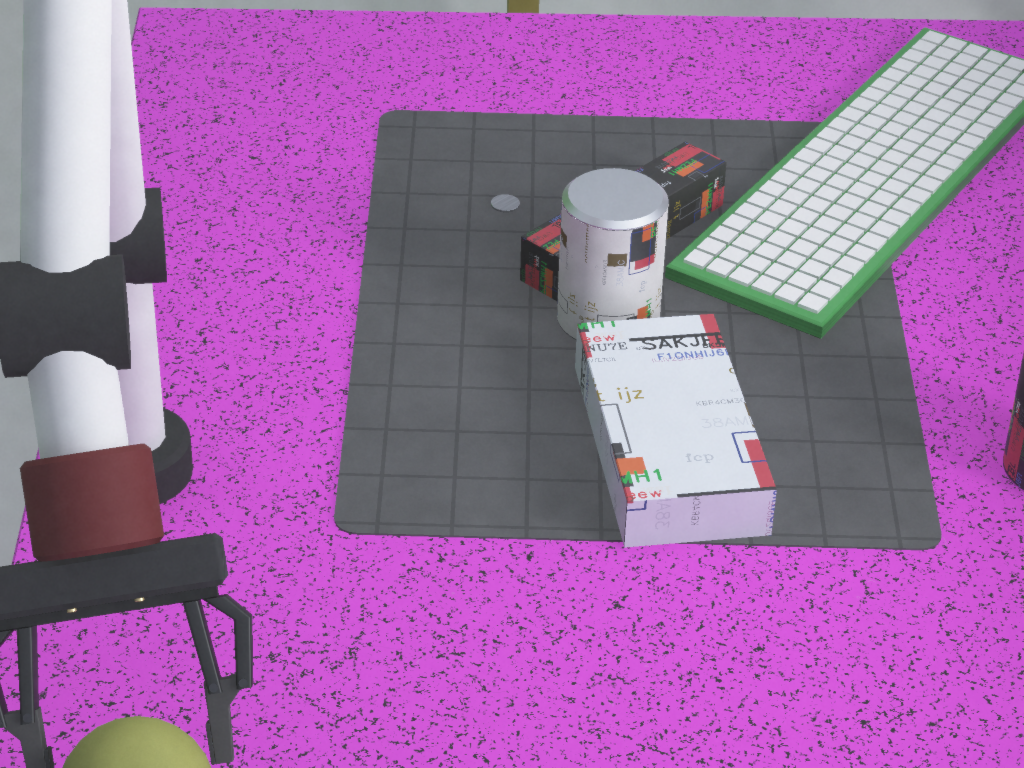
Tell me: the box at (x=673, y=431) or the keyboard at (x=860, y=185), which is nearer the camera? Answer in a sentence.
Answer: The nearer one is the box.
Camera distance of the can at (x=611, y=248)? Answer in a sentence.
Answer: The depth is 5.4 ft.
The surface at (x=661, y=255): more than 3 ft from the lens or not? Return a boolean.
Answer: True
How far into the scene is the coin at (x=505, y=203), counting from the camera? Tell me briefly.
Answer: Somewhere near 6.0 ft.
